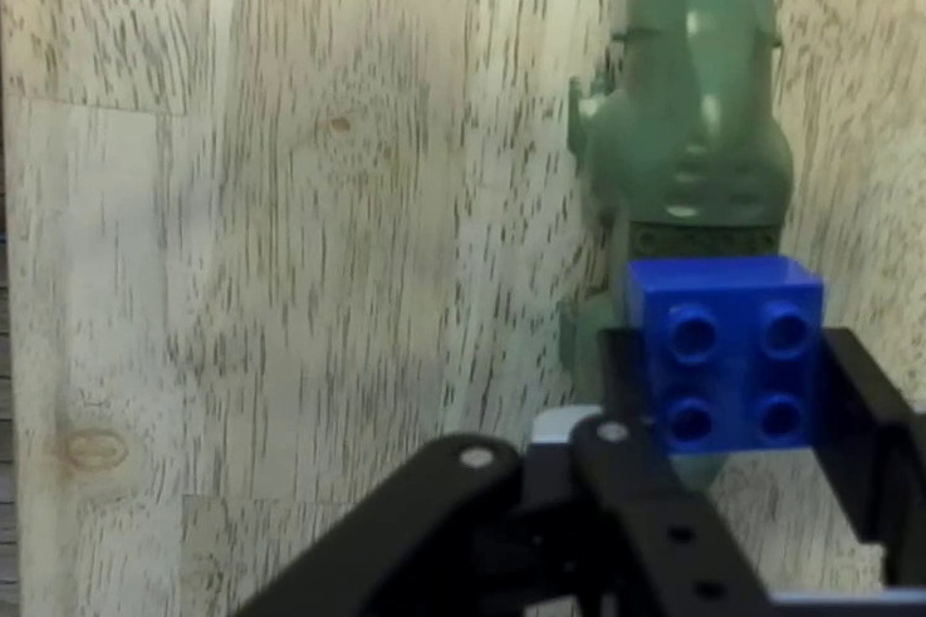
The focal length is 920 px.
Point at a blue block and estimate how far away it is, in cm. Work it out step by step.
Pixel: (728, 353)
Edges: (724, 258), (730, 451)
Apparent size = sqrt((730 - 724)^2 + (451 - 258)^2) = 193 px
True size ≈ 3.5 cm
Distance = focal length * true size / apparent size = 920 * 3.5 / 193 = 16.7 cm
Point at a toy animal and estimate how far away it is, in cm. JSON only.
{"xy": [694, 135], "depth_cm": 17.7}
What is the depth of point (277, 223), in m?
0.228
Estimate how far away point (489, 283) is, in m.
0.238
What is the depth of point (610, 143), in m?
0.192
